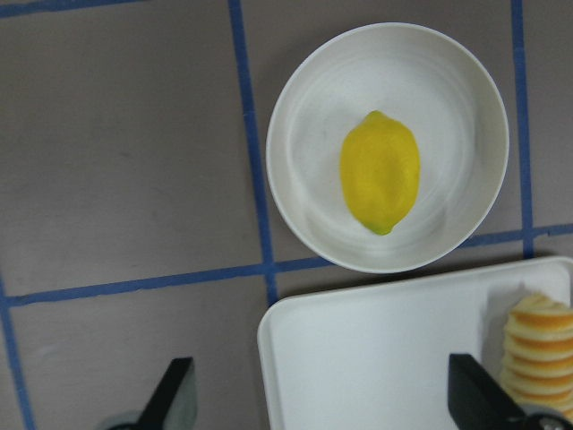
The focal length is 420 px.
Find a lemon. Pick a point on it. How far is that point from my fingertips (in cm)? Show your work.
Where the fingertips would meet: at (318, 365), depth ≈ 16.0 cm
Lemon: at (379, 156), depth ≈ 29.9 cm
Ahead = object depth − fingertip depth = 29.9 − 16.0 = 13.9 cm
Right of the fingertips ≈ 5.3 cm
Down from the fingertips ≈ -10.0 cm
Straight-line distance = √(ahead² + right² + down²) = √(13.9² + 5.3² + (-10.0)²) = 17.9 cm
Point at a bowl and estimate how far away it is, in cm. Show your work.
Pixel: (408, 72)
Edge pixels: (387, 23), (387, 272)
Size in pixels = 272 − 23 = 249 px
Actual size ≈ 20.0 cm
Depth = focal length × actual size / size in pixels = 420 × 20.0 / 249 = 33.7 cm
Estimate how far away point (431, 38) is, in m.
0.33
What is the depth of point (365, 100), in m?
0.35
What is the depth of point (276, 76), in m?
0.35
